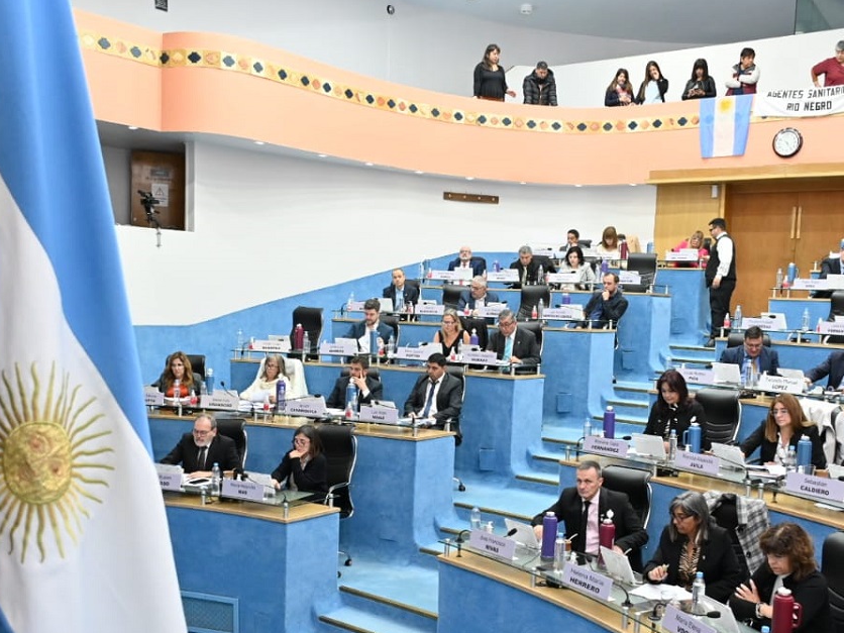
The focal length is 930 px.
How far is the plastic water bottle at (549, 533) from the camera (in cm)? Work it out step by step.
Endpoints: (550, 511), (548, 560)
Actual size ≈ 23.9 cm
Size in pixels = √((550 - 548)² + (560 - 511)²) = 49 px
Depth = focal length · actual size / size in pixels = 930 · 23.9 / 49 = 453.6 cm
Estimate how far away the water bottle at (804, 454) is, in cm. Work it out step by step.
Endpoints: (803, 435), (804, 473)
Actual size ≈ 22.3 cm
Size in pixels = √((804 - 803)² + (473 - 435)²) = 38 px
Depth = focal length · actual size / size in pixels = 930 · 22.3 / 38 = 545.8 cm
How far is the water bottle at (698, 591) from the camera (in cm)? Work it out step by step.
Endpoints: (698, 571), (698, 611)
Actual size ≈ 15.7 cm
Size in pixels = 611 - 571 = 40 px
Depth = focal length · actual size / size in pixels = 930 · 15.7 / 40 = 365.0 cm
